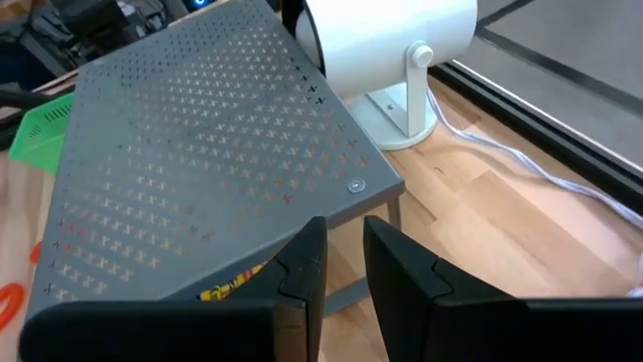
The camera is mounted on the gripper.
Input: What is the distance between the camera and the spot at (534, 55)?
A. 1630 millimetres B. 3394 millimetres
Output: A.
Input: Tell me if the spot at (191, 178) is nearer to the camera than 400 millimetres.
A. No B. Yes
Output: B.
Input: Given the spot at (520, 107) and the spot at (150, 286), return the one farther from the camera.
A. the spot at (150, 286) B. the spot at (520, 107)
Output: B.
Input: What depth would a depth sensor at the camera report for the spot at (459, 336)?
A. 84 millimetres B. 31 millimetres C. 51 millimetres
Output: C.
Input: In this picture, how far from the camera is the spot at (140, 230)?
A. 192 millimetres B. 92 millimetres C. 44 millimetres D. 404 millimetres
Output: A.
